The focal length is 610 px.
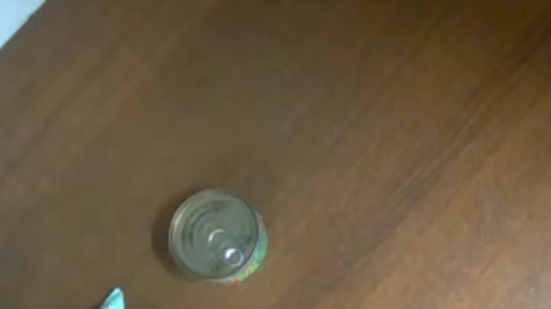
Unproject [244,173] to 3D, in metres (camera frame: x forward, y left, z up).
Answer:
(0.541, 0.026, -0.017)

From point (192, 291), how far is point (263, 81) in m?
0.20

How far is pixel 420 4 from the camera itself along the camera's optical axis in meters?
0.56

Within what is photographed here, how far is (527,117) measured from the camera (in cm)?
50.5

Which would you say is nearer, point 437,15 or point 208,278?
point 208,278

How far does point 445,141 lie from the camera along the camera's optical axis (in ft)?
1.68

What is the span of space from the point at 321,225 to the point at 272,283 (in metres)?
0.06

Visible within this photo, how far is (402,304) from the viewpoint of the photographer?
0.47 metres

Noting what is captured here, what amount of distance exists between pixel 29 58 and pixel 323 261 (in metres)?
0.36

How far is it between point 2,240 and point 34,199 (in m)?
0.05

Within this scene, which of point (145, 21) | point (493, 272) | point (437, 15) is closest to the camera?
point (493, 272)

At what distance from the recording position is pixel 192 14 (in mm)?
607

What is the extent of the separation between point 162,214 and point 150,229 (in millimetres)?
16

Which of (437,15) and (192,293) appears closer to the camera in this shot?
(192,293)

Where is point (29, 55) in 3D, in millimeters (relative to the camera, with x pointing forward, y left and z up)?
(630, 240, 96)

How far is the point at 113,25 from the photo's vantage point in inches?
24.45

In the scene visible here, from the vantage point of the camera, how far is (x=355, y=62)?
55.4 centimetres

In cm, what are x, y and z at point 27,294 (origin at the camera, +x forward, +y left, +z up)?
(54.5, 21.8, -12.5)

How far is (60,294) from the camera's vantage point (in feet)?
1.76

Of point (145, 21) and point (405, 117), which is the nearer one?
point (405, 117)

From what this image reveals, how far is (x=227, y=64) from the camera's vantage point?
580 mm

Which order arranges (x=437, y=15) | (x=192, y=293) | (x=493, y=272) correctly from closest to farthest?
(x=493, y=272) → (x=192, y=293) → (x=437, y=15)

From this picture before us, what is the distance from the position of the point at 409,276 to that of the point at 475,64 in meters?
0.20
